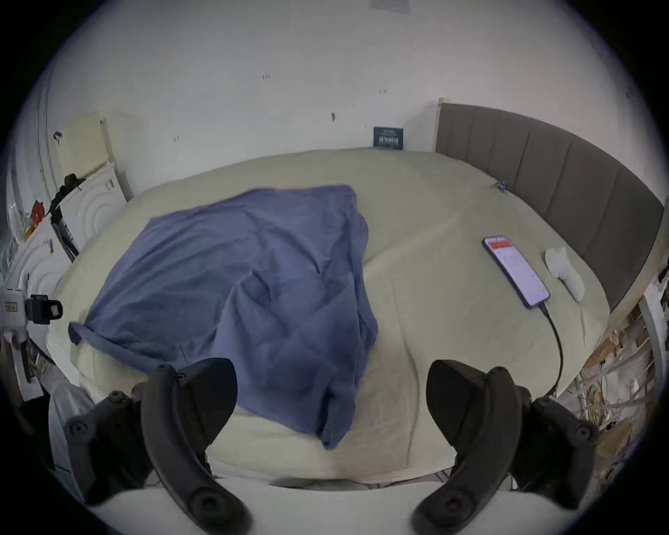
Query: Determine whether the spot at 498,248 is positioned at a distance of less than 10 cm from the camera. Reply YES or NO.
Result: NO
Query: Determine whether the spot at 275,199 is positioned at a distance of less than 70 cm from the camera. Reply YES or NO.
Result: YES
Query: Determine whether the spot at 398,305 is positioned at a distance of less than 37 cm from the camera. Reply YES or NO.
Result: YES
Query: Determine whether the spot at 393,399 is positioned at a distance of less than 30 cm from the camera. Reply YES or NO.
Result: YES
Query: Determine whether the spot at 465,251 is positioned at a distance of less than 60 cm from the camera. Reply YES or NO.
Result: YES
